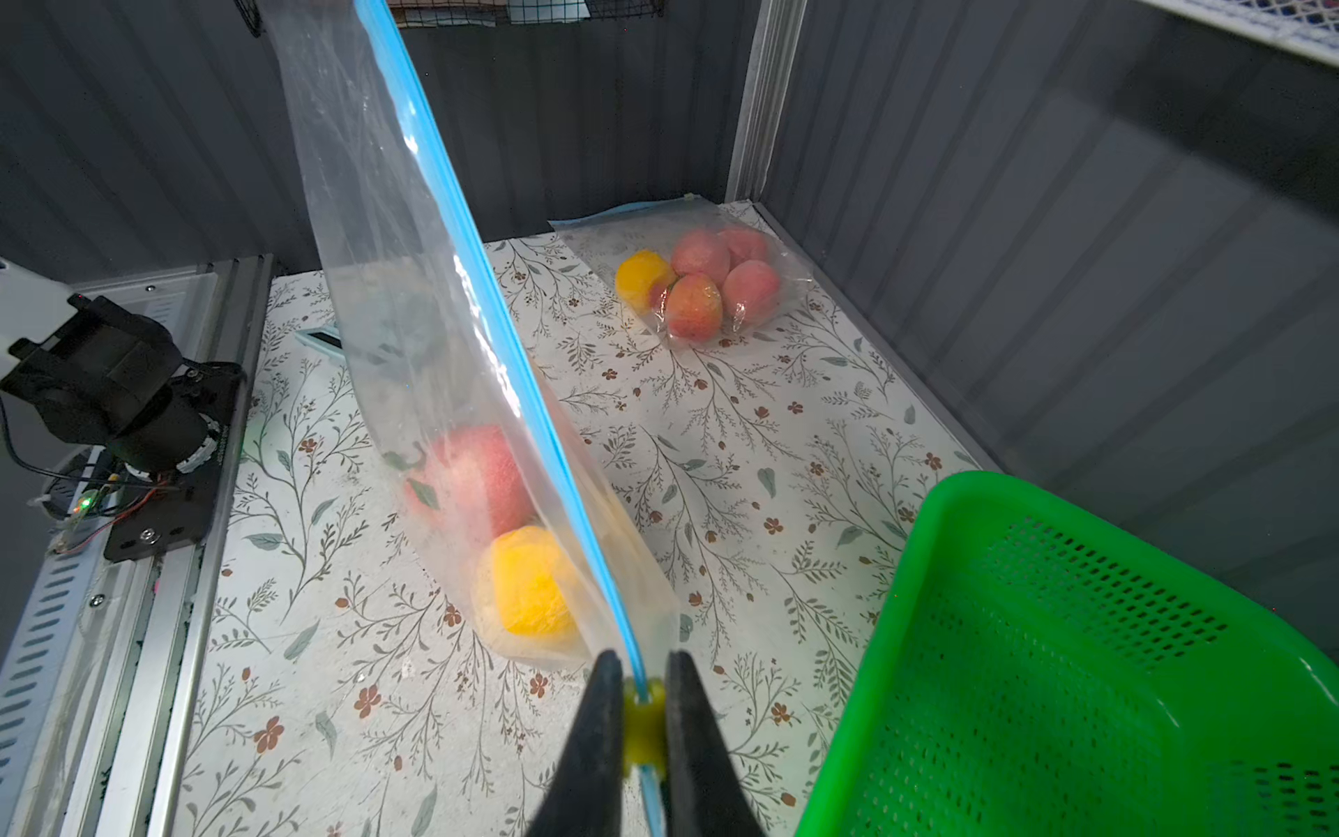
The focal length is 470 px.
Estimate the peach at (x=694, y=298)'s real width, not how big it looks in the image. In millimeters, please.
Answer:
My estimate is 65 millimeters.
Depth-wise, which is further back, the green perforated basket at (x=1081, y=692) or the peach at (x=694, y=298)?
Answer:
It would be the peach.
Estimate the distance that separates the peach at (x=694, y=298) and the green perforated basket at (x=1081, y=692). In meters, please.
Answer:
That's roughly 0.460 meters.
